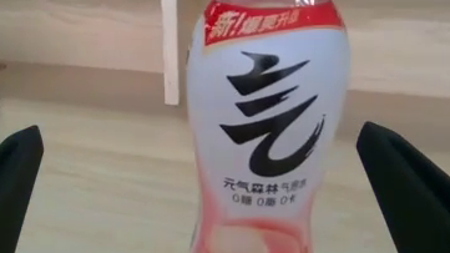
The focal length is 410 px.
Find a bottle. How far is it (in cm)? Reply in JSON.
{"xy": [267, 80], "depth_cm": 14.2}
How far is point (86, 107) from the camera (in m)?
0.519
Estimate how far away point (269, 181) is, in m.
0.157
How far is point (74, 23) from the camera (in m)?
0.624
